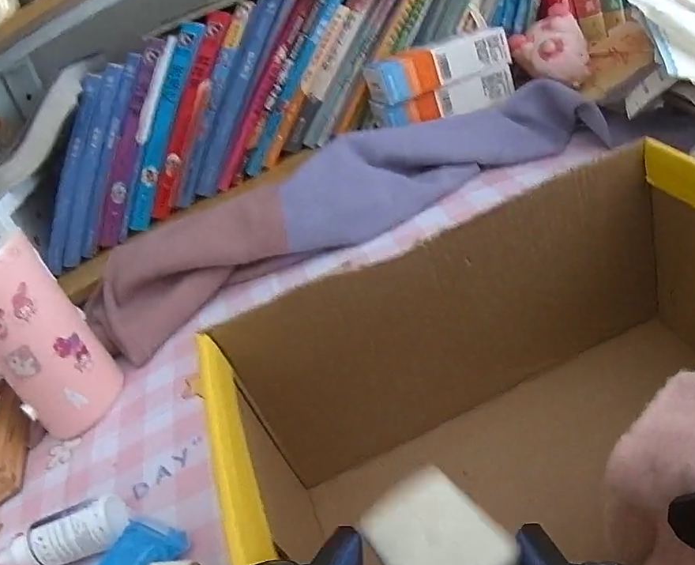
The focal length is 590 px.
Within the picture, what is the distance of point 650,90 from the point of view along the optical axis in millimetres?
496

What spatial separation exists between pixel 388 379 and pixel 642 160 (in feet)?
0.566

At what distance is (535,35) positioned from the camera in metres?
0.574

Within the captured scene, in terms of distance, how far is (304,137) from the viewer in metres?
0.654

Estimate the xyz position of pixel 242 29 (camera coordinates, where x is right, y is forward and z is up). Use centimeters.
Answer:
(-11.7, 58.2, 27.0)

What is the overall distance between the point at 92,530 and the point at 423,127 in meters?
0.453

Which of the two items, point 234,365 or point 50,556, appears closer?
point 234,365

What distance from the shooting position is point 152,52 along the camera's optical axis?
0.572 m

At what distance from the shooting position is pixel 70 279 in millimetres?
636

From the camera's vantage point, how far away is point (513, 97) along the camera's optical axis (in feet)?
1.910

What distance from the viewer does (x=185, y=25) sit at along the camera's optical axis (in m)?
0.567

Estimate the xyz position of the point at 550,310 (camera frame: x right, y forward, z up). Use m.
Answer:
(0.107, 0.298, -0.013)

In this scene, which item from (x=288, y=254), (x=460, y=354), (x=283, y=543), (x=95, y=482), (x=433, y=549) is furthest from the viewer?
(x=288, y=254)

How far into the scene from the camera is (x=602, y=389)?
0.296 m

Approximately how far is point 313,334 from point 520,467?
12.3 centimetres

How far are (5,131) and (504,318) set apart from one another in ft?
2.248

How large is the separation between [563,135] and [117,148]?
471 mm

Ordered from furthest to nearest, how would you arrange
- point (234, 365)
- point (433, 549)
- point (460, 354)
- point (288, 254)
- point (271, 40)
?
point (271, 40)
point (288, 254)
point (460, 354)
point (234, 365)
point (433, 549)

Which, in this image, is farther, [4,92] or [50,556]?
[4,92]

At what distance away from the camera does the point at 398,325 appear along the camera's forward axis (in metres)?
0.279

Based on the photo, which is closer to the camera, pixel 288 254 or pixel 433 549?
pixel 433 549

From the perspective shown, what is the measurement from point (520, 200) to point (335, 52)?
416mm

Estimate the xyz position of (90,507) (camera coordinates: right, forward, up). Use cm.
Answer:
(-16.3, 32.1, -12.9)
